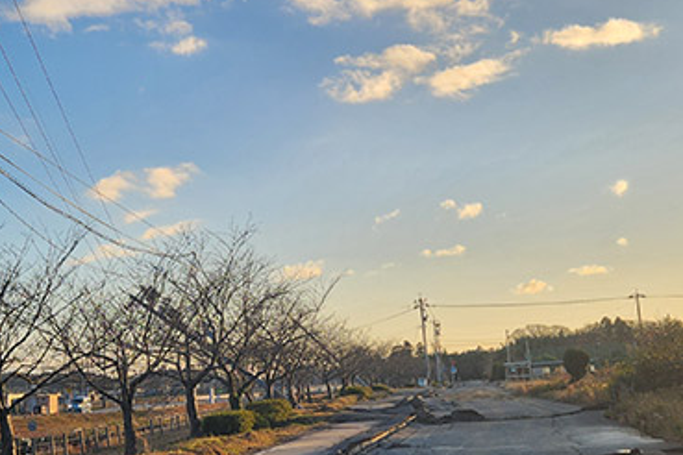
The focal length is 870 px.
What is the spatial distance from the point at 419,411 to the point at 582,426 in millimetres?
16386

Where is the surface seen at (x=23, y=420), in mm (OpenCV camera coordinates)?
(-22600, 13762, 60383)

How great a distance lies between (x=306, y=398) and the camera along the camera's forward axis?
64832mm

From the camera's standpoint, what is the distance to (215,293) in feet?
101

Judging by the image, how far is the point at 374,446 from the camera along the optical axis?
23.0 meters

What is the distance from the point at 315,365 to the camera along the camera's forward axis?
190 ft

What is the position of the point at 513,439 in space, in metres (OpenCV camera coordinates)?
(4.46, 5.53, 23.19)

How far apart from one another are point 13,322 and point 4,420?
82.7 inches

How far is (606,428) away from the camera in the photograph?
24846 millimetres

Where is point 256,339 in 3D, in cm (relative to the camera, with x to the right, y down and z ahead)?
(-355, 465, 3591)

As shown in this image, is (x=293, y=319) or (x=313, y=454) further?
(x=293, y=319)

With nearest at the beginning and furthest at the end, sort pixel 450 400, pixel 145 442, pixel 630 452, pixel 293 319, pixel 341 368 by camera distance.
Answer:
pixel 630 452
pixel 145 442
pixel 293 319
pixel 450 400
pixel 341 368

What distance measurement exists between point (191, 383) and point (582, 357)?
34452 mm

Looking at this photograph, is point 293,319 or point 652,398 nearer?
point 652,398

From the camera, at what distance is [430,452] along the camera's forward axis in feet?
67.5

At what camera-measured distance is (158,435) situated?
4055cm

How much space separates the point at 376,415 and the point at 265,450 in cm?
1882

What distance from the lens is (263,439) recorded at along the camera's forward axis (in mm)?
24363

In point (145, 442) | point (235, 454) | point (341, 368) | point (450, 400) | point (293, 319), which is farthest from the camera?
point (341, 368)

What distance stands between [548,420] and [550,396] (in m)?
20.0

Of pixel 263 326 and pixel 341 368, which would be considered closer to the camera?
pixel 263 326

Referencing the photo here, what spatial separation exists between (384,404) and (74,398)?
34782 mm

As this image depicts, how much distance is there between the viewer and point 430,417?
37.0m
